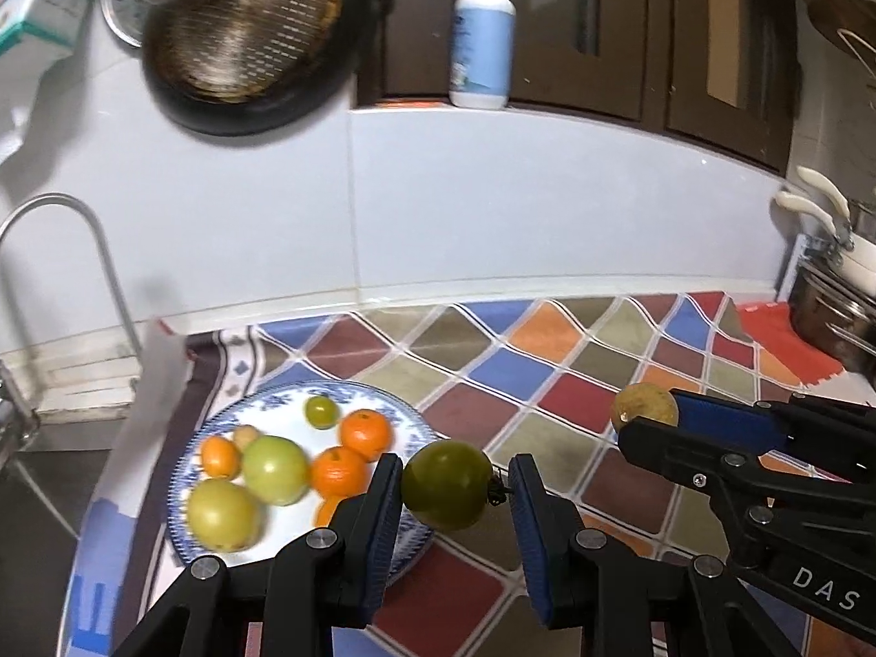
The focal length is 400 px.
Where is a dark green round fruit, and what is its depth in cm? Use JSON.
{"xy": [447, 484], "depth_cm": 10.7}
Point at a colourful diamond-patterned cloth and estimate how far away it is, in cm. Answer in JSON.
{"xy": [589, 391], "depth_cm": 37.1}
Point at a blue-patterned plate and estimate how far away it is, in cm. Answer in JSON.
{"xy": [405, 420], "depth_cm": 31.6}
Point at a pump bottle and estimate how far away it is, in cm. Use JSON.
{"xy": [482, 35], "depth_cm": 28.1}
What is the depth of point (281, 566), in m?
0.066
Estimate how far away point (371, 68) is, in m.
0.326
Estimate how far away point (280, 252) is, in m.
0.360
